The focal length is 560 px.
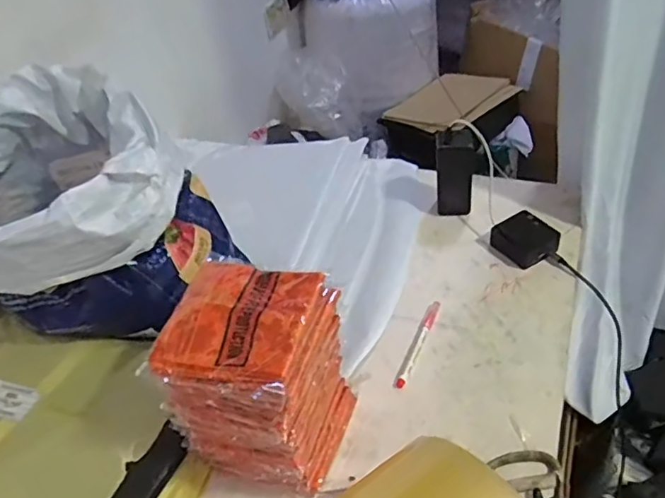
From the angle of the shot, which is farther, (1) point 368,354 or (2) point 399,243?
(2) point 399,243

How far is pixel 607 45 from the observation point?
710 millimetres

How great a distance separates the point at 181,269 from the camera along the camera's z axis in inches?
27.30

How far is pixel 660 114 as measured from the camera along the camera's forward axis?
823mm

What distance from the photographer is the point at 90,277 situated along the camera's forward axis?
648 millimetres

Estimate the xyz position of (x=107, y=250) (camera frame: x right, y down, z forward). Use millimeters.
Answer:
(-234, 3, 608)

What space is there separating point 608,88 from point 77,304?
0.734 m

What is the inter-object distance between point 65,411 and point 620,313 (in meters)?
0.942

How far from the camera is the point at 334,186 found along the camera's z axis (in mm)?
998

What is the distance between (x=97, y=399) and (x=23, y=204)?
371mm

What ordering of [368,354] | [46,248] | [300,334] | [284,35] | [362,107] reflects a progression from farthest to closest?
[362,107] → [284,35] → [368,354] → [46,248] → [300,334]

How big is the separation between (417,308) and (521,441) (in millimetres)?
231

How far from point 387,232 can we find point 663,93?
462 millimetres

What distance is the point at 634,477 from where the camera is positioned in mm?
902

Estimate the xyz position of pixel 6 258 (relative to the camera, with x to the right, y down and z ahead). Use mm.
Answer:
(-321, 11, 584)

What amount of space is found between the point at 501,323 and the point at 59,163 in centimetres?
66.6

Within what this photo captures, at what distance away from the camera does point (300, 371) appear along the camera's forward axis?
0.478 m

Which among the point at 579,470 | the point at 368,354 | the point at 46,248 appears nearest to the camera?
the point at 46,248

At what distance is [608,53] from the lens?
2.340 feet

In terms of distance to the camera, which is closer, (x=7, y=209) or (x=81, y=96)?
(x=81, y=96)

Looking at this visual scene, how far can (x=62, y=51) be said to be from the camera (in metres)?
1.081

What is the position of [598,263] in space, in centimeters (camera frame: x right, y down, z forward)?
(48.2, 2.7, 96.6)
